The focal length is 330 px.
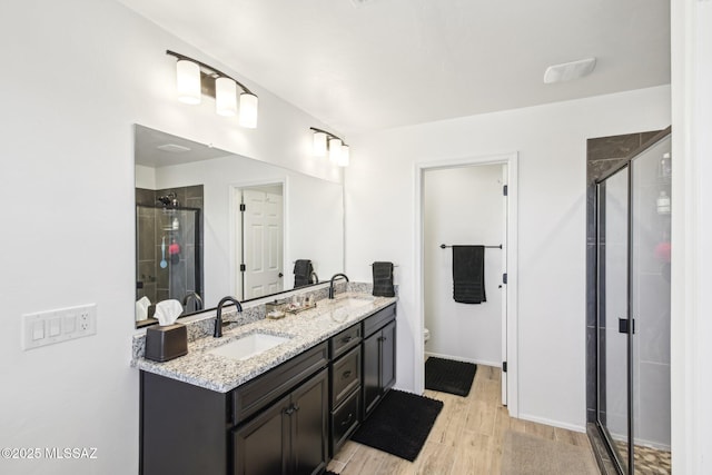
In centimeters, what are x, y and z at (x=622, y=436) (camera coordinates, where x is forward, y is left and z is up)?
(194, -157, -117)

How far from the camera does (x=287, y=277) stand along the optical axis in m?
2.54

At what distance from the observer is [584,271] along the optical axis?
2406mm

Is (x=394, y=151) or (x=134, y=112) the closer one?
(x=134, y=112)

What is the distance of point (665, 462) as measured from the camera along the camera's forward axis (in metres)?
1.59

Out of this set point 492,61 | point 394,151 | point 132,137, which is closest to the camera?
point 132,137

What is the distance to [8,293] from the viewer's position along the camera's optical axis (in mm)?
1107

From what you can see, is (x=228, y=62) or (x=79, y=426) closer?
(x=79, y=426)

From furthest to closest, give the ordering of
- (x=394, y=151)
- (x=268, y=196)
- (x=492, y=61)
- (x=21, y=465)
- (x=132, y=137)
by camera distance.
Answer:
1. (x=394, y=151)
2. (x=268, y=196)
3. (x=492, y=61)
4. (x=132, y=137)
5. (x=21, y=465)

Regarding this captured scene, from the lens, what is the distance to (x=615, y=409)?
2.08m

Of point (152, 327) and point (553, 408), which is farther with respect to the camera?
point (553, 408)

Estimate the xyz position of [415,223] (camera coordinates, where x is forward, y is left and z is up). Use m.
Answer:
(2.93, -0.53, 0.13)

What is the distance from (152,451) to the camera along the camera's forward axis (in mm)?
1437

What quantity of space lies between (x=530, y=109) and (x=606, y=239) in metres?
1.11

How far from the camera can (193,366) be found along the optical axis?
1.40 meters

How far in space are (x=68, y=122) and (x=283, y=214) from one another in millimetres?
1401

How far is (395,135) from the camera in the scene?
3021 millimetres

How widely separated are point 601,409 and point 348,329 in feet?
6.16

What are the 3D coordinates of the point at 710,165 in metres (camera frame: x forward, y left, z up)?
(0.65, -0.70, 0.14)

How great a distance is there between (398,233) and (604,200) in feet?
5.01

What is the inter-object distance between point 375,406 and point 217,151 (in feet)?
7.11

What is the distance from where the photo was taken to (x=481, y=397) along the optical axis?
2906mm

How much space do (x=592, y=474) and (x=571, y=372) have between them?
650 millimetres
